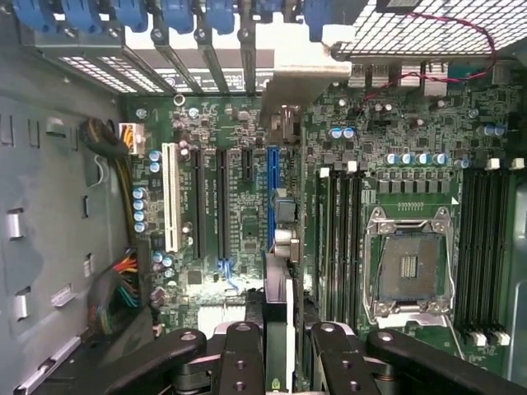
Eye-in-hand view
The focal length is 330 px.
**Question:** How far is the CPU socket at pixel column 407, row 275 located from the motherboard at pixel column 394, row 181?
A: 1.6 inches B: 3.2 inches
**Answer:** B

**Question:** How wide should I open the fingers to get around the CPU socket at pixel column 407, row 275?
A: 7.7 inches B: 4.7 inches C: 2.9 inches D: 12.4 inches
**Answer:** C

